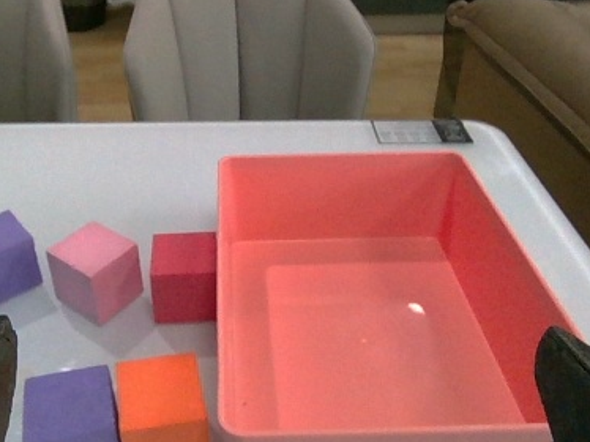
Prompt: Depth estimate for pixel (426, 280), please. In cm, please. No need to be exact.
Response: 65 centimeters

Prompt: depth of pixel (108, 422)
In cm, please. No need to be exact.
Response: 41 centimeters

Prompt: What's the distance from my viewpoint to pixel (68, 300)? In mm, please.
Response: 584 millimeters

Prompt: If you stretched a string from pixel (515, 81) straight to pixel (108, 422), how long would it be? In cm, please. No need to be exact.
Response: 133 centimeters

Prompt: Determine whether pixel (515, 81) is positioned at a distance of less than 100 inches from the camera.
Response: yes

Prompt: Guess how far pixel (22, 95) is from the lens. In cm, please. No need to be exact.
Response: 113 centimeters

